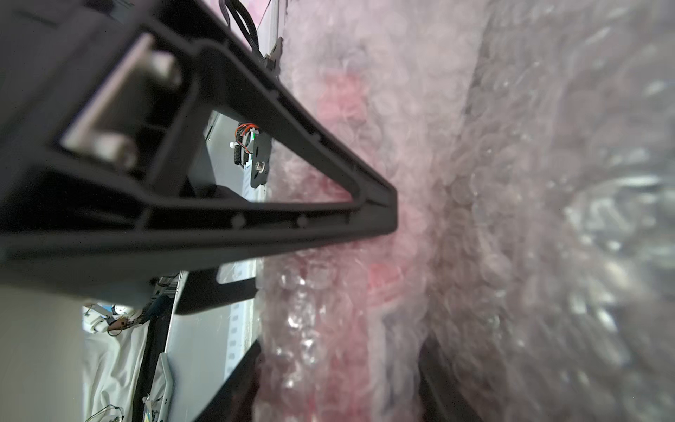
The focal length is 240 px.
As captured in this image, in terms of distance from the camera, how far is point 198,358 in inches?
12.85

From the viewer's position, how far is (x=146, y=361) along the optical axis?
71.7 cm

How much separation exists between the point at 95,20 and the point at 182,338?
509mm

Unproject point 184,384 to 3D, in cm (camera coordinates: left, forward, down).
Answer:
(23.1, 35.9, 24.5)

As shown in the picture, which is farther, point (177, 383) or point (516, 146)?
point (177, 383)

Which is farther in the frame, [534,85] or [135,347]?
[135,347]

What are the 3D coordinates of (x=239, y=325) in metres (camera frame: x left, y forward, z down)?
(0.098, 0.240, 0.108)

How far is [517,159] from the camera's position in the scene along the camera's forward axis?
0.07 meters

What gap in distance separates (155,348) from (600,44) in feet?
3.34

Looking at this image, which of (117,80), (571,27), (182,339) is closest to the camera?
(117,80)

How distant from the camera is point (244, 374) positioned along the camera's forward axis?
0.216ft

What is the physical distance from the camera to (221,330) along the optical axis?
278 mm

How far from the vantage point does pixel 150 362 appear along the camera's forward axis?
0.71 m

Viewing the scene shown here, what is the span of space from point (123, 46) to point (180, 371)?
1.605 ft

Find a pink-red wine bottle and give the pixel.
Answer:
[347,92]

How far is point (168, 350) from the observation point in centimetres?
51.1

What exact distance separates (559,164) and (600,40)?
3.1cm

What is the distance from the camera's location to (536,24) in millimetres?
75
